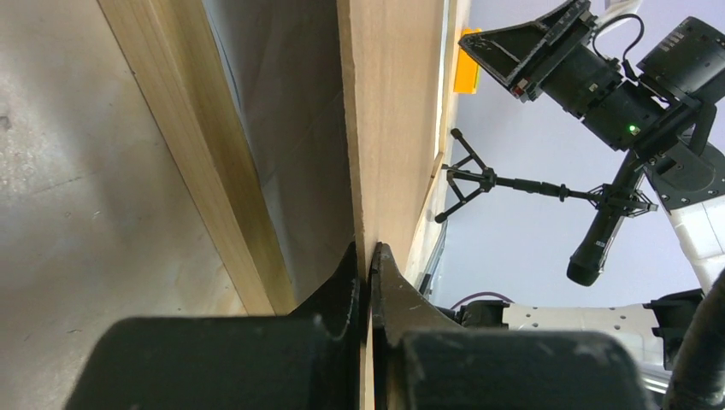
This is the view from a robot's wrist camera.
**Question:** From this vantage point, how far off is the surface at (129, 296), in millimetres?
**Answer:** Around 103 mm

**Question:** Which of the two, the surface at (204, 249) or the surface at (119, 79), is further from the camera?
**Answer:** The surface at (204, 249)

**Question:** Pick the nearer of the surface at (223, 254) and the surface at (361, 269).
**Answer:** The surface at (361, 269)

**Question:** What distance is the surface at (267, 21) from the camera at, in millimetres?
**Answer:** Around 135 mm

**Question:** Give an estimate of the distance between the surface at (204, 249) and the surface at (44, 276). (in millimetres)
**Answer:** Around 49 mm

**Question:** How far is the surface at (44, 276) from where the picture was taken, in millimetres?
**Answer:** Around 82 mm

